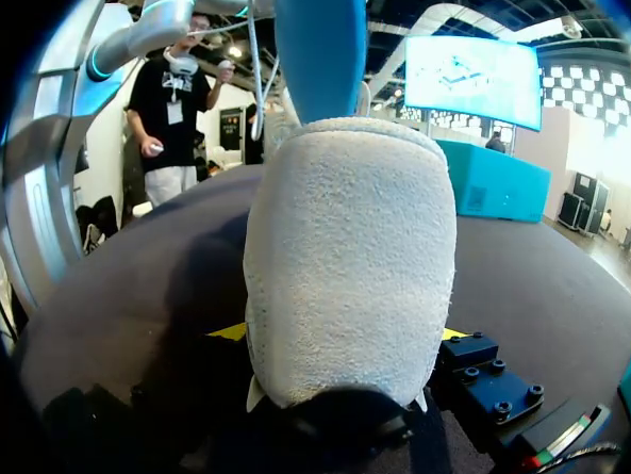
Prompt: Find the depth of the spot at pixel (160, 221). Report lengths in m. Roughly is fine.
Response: 0.34 metres

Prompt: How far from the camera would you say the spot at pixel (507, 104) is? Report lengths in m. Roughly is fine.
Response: 0.83 metres

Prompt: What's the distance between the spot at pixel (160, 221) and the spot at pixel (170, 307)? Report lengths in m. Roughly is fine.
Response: 0.26 metres

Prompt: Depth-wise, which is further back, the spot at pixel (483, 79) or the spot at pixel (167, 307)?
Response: the spot at pixel (483, 79)

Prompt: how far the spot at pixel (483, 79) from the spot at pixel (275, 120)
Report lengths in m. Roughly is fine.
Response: 2.68 metres

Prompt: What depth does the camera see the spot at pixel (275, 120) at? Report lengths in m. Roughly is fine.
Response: 2.88 metres

